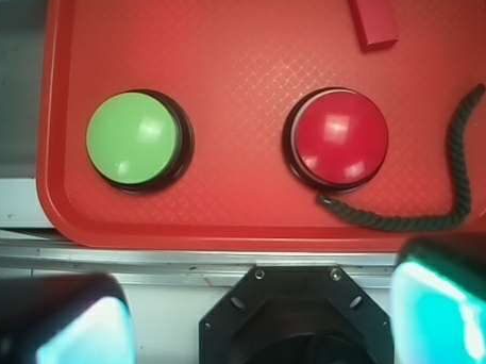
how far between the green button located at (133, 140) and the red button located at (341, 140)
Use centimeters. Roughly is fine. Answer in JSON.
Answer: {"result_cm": 15}
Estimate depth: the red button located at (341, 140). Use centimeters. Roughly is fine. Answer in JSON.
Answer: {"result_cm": 25}
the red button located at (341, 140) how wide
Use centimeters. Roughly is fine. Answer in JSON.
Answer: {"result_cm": 8}
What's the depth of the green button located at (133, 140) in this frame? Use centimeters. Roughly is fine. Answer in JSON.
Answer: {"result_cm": 26}
